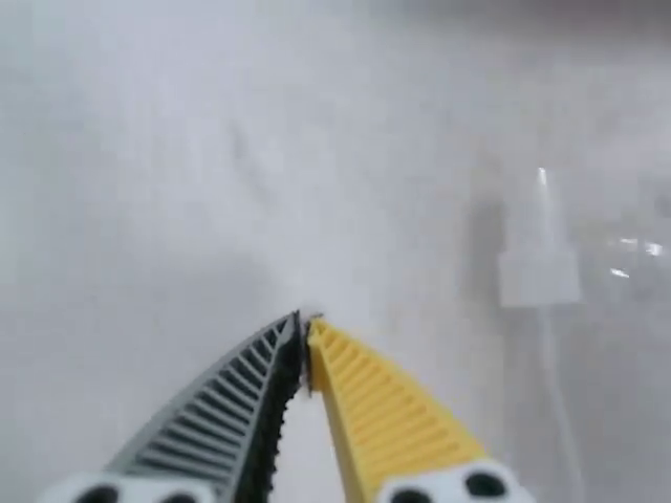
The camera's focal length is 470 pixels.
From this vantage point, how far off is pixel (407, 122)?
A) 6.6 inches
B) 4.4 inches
A
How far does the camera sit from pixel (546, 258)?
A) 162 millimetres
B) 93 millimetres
A
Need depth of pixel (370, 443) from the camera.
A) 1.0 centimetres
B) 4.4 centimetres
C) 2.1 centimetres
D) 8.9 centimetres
D
